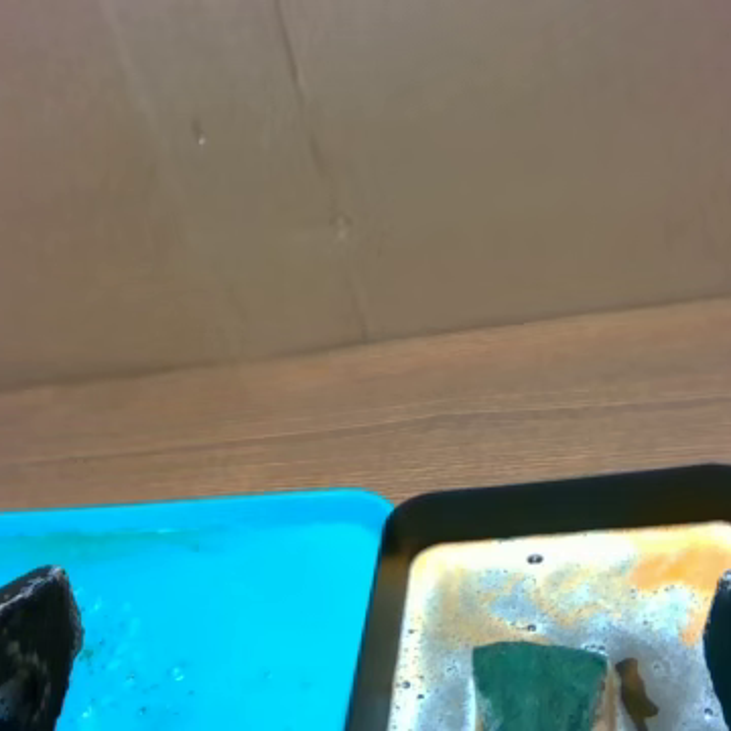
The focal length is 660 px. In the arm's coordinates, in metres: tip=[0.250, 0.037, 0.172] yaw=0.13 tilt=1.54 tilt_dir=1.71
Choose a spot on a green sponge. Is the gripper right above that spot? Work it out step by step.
Green sponge: at (541, 681)
Where the gripper would land: below the picture
Gap right in the picture ≈ 0.024 m
Gap up in the picture ≈ 0.102 m
Picture right, in the arm's axes = (cos(yaw), sin(yaw)) = (cos(0.13), sin(0.13)) = (0.992, 0.130)
Picture up, in the arm's axes = (-sin(yaw), cos(yaw)) = (-0.130, 0.992)
Move = gap right × picture right + gap up × picture up = 0.024 × (0.992, 0.130) + 0.102 × (-0.130, 0.992) = (0.011, 0.104) m
Goal = tip + move = (0.250, 0.037) + (0.011, 0.104) = (0.261, 0.141) m
Distance to move = √(0.011² + 0.104²) = 0.105 m
Lined up (within 0.02 m)? 0.105 ≥ 0.02, so no
